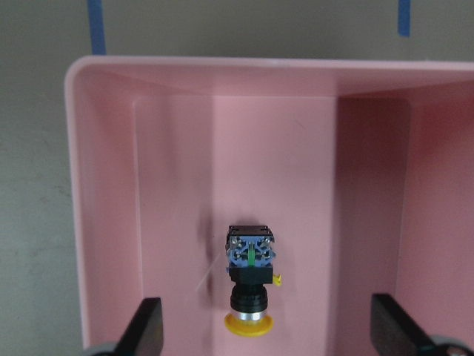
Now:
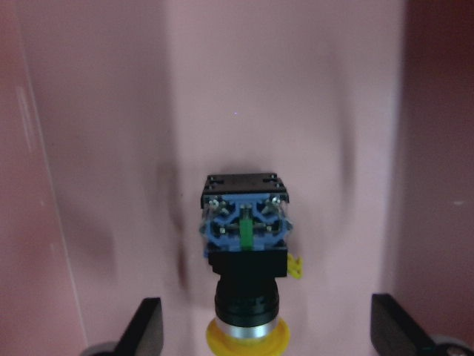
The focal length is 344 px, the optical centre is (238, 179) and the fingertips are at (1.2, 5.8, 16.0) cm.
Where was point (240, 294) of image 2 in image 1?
[246, 293]
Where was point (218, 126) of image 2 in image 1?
[236, 199]
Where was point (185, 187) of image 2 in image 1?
[216, 232]
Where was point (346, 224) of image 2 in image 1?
[307, 257]
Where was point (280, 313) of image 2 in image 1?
[268, 311]
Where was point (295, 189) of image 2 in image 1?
[277, 235]
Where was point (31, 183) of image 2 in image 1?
[132, 228]
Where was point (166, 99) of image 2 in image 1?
[210, 183]
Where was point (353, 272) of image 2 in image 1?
[312, 287]
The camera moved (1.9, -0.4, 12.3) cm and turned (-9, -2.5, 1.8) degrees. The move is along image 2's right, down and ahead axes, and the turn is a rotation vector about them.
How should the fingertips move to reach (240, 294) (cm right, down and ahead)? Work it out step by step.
Match in image 1: (246, 293)
Lens distortion: small
Without the rotation = (246, 293) rotated by (9, 2.5, -1.8) degrees = (263, 235)
Shift in y = 235 - 294 = -59 px
Pixels from centre = 235 - 179 = 56 px
Depth = (focal length × move down - pixels from centre × move ahead) / shift = (344 × (-0.4) - 56 × 12.3) / (-59) = (-137.6 - 688.8) / (-59) = -826.4 / (-59) = 14.0 cm
Right of the camera = (x - centre x) × depth / focal length = (240 - 238) × 14.0 / 344 = 0.1 cm
Down from the camera = (y - centre y) × depth / focal length = (294 - 179) × 14.0 / 344 = 4.7 cm
From the fingertips = (right, down, depth) - fingertips = (0.1, 4.7, 14.0) - (1.2, 5.8, 16.0) = (-1.1, -1.1, -2.0) cm
Between the fingers? maybe
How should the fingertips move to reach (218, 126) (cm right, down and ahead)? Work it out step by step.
Match in image 1: (236, 199)
Lens distortion: small
Without the rotation = (236, 199) rotated by (9, 2.5, -1.8) degrees = (251, 145)
Shift in x = 251 - 218 = 33 px
Pixels from centre = 251 - 238 = 13 px
Depth = (focal length × move right - pixels from centre × move ahead) / shift = (344 × 1.9 - 13 × 12.3) / 33 = (653.6 - 159.9) / 33 = 493.7 / 33 = 15.0 cm
Right of the camera = (x - centre x) × depth / focal length = (218 - 238) × 15.0 / 344 = -0.9 cm
Down from the camera = (y - centre y) × depth / focal length = (126 - 179) × 15.0 / 344 = -2.3 cm
From the fingertips = (right, down, depth) - fingertips = (-0.9, -2.3, 15.0) - (1.2, 5.8, 16.0) = (-2.1, -8.1, -1.0) cm
Between the fingers? no
